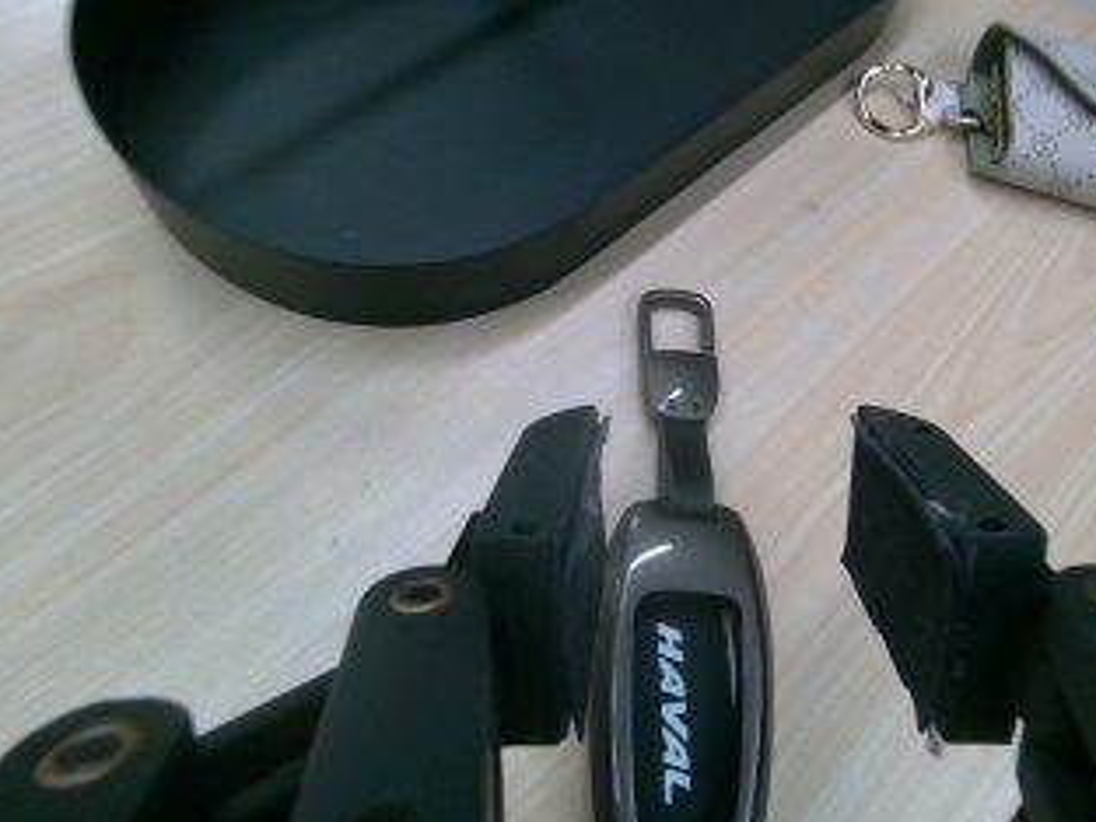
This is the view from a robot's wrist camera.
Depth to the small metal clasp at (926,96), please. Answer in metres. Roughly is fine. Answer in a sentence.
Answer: The estimated depth of the small metal clasp at (926,96) from the camera is 0.27 m.
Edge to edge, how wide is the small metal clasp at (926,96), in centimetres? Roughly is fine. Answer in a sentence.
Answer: Edge to edge, the small metal clasp at (926,96) spans 4 cm.
